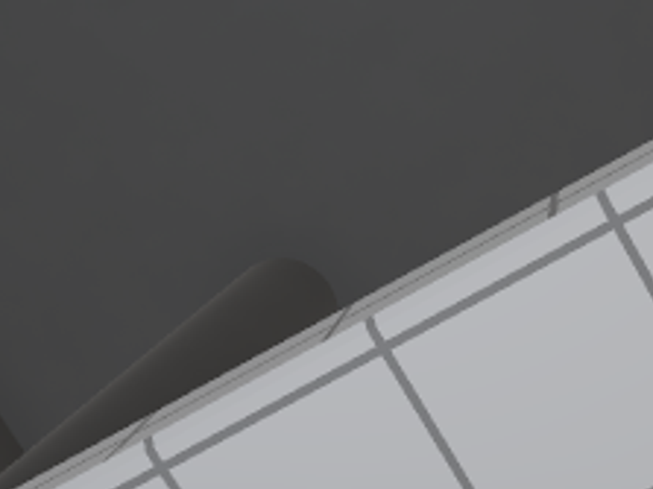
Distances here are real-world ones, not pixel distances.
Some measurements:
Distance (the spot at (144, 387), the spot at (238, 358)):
9.2 centimetres
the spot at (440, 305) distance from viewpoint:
21.0 centimetres
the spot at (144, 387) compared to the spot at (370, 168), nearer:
The spot at (144, 387)
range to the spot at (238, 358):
73.8 centimetres
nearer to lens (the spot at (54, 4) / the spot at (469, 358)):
The spot at (469, 358)
